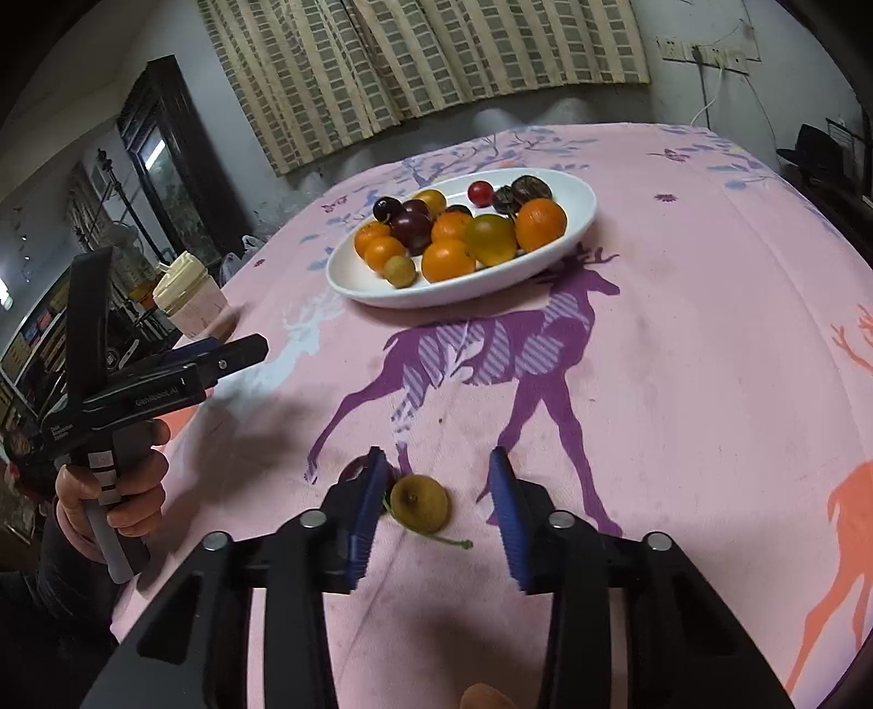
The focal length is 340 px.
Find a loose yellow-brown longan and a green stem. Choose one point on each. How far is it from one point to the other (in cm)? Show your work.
Loose yellow-brown longan: pixel (422, 503), depth ≈ 12.9 cm
Green stem: pixel (461, 544), depth ≈ 13.0 cm
Offset in the image plane ≈ 2.6 cm
Depth offset = 13.0 − 12.9 = 0.1 cm
Total distance = √(offset in the image plane² + depth offset²) = √(2.6² + 0.1²) = 2.6 cm
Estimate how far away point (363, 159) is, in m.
1.09
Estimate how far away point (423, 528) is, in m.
0.13
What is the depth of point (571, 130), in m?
0.49
